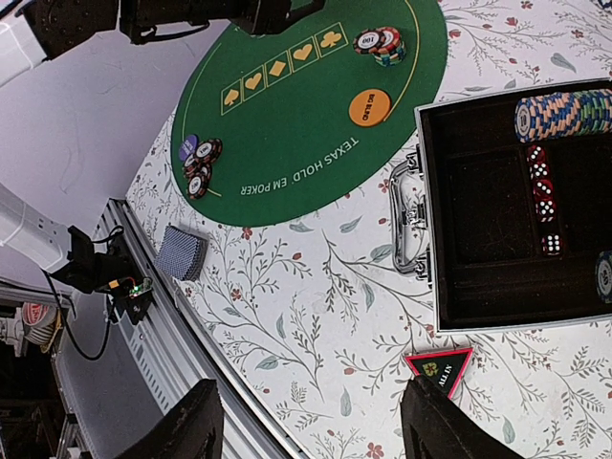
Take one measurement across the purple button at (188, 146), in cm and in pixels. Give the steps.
Actual size ~ 4.4 cm
Endpoints: (180, 159), (195, 136)
Apparent size = sqrt((195 - 180)**2 + (159 - 136)**2) = 27 px
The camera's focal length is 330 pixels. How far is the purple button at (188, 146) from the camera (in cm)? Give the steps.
Distance = focal length * actual size / apparent size = 330 * 4.4 / 27 = 53.8 cm
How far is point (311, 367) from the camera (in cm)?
31.2
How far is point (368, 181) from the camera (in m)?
0.328
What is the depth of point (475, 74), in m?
0.288
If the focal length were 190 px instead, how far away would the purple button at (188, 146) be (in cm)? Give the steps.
Distance = focal length * actual size / apparent size = 190 * 4.4 / 27 = 31.0 cm
